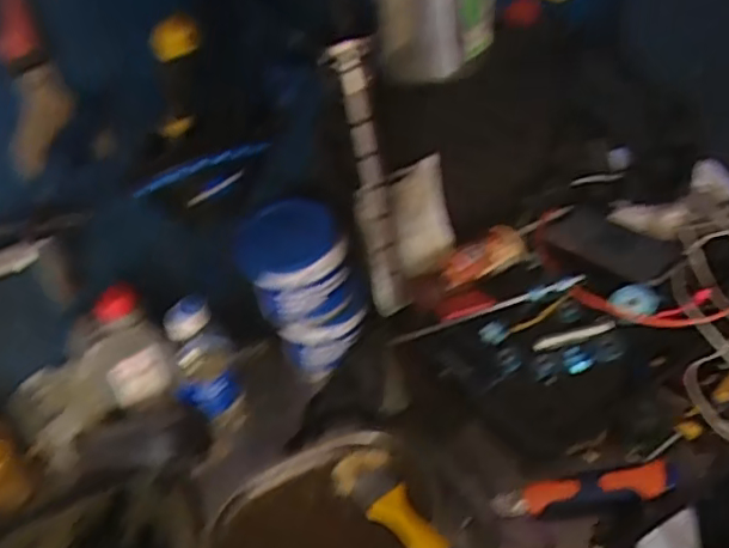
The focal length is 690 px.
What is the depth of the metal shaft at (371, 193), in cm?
70.1
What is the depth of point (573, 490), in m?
0.611
